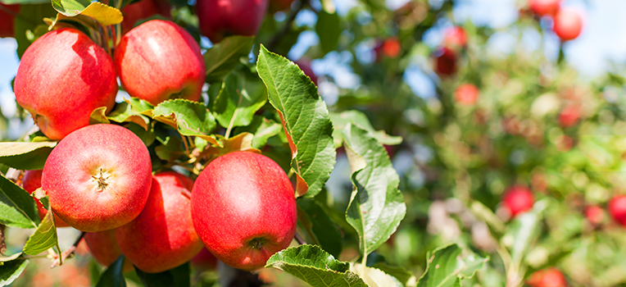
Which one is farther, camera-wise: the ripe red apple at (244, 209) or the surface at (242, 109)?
surface at (242, 109)
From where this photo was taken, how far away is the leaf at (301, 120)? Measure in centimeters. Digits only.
31.1
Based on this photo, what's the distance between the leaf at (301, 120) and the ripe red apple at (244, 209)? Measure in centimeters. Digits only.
6.7
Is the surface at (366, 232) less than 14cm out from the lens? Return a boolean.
false
